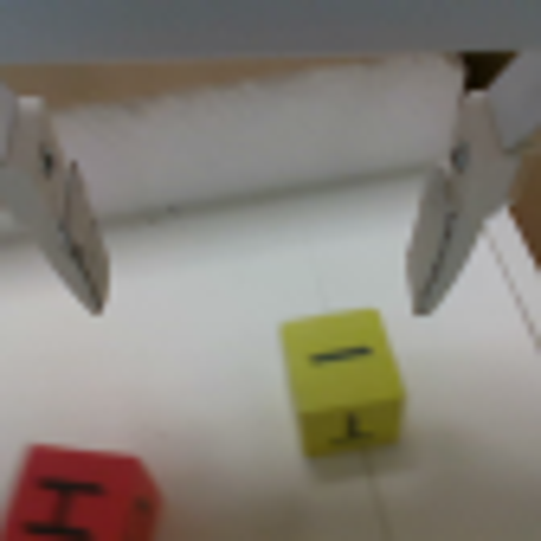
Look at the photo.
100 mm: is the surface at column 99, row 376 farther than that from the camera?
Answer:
yes
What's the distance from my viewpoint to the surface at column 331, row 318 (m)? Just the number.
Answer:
0.227
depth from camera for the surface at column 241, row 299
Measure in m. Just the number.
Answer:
0.277
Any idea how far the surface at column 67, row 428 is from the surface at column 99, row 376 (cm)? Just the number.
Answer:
2.2
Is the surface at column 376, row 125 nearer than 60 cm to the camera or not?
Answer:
yes
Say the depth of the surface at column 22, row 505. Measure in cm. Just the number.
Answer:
20.0
